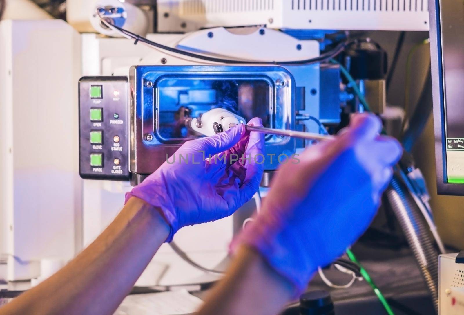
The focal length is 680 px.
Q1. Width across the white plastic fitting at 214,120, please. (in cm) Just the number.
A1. 2.9

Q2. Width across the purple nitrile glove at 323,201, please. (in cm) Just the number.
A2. 8.8

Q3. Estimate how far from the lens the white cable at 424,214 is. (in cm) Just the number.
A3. 94.5

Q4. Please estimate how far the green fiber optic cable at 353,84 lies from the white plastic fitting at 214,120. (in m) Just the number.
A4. 0.251

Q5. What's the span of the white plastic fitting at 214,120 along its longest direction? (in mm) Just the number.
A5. 65

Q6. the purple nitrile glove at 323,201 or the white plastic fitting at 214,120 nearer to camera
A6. purple nitrile glove

